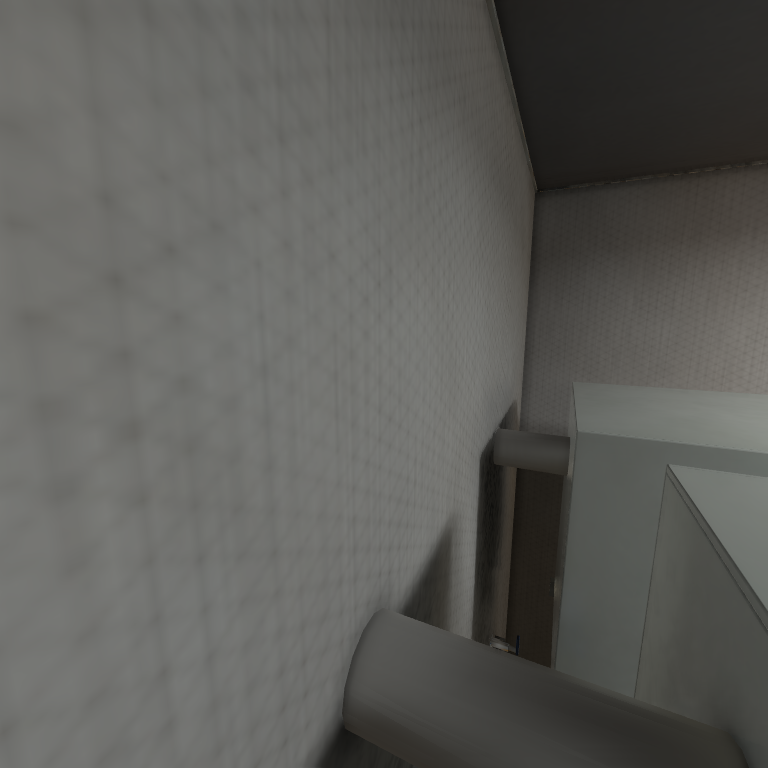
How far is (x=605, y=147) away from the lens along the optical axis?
43.16 inches

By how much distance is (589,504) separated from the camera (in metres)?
0.70

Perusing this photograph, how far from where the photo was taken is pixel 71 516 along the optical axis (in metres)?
0.13

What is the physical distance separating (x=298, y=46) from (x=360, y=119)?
0.07 metres

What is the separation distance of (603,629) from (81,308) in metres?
0.94

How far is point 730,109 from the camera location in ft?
2.93

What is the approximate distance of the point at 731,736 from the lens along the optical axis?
26.7cm

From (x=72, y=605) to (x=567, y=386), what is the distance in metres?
1.65

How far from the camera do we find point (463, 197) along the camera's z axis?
0.55 m

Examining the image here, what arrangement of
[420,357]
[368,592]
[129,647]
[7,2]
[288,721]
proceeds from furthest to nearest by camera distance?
[420,357]
[368,592]
[288,721]
[129,647]
[7,2]

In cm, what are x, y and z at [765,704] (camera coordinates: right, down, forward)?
(23.3, 19.6, 23.1)

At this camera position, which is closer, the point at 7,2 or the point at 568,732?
the point at 7,2

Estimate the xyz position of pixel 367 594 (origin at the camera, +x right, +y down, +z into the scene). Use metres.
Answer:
(-0.015, 0.195, 0.351)

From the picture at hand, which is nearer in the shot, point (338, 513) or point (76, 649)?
point (76, 649)

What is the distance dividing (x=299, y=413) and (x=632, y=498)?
0.68 metres

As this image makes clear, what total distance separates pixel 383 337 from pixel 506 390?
89.4cm

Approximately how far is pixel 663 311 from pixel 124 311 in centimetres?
166.3

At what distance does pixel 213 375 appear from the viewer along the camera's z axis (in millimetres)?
177

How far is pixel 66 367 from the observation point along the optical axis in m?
0.12

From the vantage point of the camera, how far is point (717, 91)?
0.82 m

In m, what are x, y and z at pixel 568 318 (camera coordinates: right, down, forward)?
(0.729, -0.259, 1.497)

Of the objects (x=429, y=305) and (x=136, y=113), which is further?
(x=429, y=305)

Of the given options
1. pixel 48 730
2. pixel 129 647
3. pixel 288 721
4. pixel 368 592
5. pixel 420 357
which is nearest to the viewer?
pixel 48 730
